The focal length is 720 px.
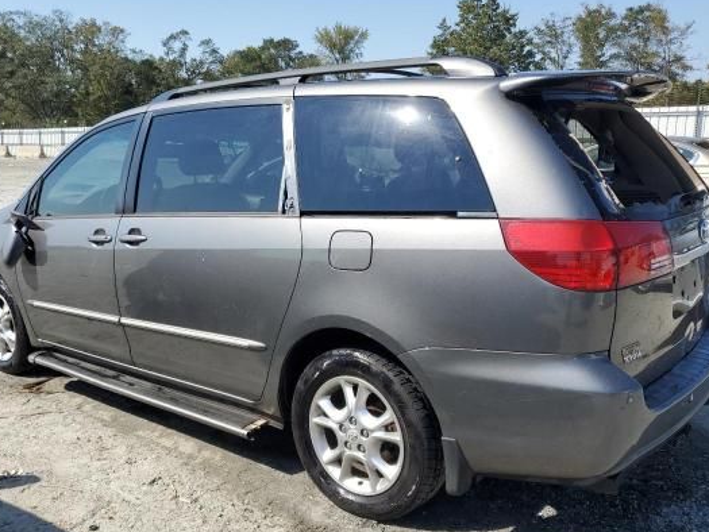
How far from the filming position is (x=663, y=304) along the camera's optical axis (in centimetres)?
282

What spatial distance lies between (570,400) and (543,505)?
0.94 metres

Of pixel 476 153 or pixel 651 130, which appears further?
pixel 651 130

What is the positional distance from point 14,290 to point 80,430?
1241 millimetres

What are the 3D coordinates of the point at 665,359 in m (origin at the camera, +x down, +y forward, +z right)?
(0.38, 2.93, 1.26)

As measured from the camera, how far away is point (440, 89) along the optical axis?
2896 mm

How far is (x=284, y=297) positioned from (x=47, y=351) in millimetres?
2422

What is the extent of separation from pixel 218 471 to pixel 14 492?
37.8 inches

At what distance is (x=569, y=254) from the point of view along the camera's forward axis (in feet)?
8.22

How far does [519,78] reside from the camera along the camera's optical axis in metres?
2.77

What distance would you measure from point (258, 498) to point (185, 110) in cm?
206

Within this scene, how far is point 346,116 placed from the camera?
3172mm

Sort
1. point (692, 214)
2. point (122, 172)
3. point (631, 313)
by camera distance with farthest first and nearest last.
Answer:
point (122, 172), point (692, 214), point (631, 313)

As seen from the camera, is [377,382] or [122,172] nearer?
[377,382]

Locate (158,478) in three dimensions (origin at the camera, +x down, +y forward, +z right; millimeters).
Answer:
(1051, 3522, -968)

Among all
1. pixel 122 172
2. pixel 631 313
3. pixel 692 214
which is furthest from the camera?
pixel 122 172

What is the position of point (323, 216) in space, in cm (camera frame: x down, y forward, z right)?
(-21, 308, -13)

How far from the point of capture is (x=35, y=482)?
349 centimetres

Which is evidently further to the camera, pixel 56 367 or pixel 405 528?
pixel 56 367

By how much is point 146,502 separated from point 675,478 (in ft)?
8.18

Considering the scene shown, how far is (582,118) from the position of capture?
310cm

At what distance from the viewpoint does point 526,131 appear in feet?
8.83

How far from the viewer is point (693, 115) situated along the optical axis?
2440cm
